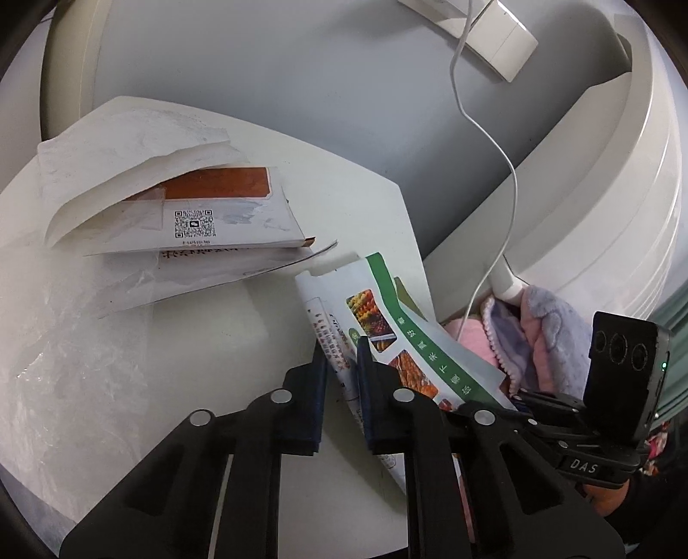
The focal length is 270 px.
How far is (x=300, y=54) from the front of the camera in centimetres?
22.5

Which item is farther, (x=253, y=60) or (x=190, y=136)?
(x=253, y=60)

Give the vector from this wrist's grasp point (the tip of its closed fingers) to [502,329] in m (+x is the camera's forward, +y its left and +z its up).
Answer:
(0.138, -0.192, -0.023)

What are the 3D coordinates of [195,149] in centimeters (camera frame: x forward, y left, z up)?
(13.8, 9.4, 8.5)

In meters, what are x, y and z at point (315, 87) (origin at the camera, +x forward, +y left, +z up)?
(0.262, 0.031, 0.237)

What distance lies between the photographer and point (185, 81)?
0.735 ft

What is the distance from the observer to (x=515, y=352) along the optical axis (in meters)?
0.255

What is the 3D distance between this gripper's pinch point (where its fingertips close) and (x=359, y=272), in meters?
0.046

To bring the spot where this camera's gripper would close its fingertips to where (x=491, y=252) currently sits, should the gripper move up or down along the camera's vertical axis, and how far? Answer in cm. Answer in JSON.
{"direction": "up", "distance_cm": 7.2}

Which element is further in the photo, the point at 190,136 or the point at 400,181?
the point at 400,181

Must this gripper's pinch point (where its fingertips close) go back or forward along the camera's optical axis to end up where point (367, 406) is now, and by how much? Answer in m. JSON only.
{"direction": "back", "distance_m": 0.057}

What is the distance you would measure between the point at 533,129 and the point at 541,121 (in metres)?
0.021

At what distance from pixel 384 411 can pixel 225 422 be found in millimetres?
47

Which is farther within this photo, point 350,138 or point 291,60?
point 350,138

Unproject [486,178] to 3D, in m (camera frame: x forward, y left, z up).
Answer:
(0.356, -0.233, 0.163)

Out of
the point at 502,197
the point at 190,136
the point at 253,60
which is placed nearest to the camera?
the point at 190,136

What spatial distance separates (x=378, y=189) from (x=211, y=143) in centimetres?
19.1

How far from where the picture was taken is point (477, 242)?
0.328m

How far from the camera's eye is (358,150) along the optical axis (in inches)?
13.13

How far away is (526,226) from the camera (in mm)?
259

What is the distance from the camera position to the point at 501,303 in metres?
0.278

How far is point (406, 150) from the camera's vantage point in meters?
0.332

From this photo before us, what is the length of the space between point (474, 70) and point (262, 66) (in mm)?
269

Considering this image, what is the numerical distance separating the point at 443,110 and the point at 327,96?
15.3cm

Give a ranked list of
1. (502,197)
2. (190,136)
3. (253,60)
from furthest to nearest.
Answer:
(502,197) → (253,60) → (190,136)

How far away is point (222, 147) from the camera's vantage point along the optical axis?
0.155 meters
